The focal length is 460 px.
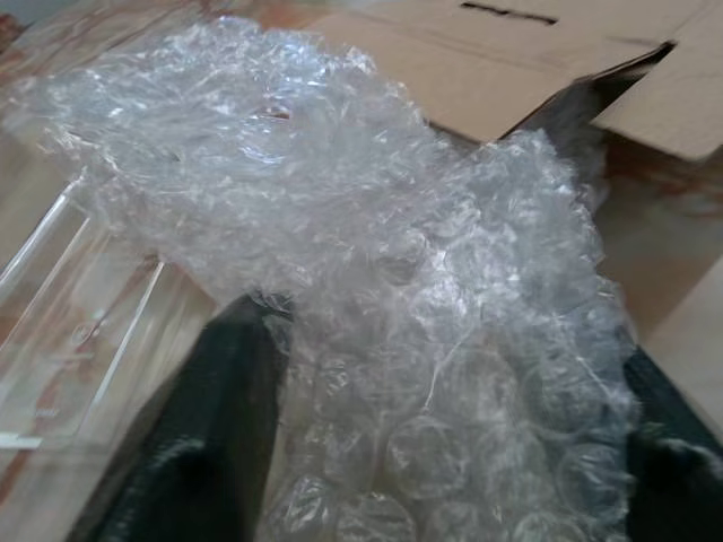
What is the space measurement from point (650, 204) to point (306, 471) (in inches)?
5.14

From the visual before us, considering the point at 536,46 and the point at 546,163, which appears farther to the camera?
the point at 536,46

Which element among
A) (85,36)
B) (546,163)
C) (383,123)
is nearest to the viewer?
(546,163)

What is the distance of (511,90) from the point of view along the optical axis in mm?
119

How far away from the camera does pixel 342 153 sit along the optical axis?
11.1 centimetres

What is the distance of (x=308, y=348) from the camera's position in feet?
0.28

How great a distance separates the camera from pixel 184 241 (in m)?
0.11

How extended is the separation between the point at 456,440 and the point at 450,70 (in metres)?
0.11

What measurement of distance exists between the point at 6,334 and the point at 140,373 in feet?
0.30

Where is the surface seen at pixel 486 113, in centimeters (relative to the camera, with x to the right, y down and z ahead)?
(3.0, -3.8, 11.0)

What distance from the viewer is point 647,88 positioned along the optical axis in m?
0.11

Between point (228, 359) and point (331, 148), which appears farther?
point (331, 148)

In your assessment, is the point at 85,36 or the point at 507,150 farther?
the point at 85,36

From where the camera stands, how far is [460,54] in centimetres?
14.5

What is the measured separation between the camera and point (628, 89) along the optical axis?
112 mm

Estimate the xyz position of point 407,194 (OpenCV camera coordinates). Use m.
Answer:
(0.009, -0.016, 0.098)

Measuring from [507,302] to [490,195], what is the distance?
0.03 m

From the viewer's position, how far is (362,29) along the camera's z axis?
0.17 metres

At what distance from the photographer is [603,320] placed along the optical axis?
71mm

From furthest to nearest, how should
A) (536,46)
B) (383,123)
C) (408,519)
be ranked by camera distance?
1. (536,46)
2. (383,123)
3. (408,519)

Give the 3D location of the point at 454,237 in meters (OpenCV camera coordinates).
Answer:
(0.017, -0.006, 0.085)

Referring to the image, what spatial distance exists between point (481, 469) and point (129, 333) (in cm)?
15.5

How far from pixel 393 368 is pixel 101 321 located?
160 mm
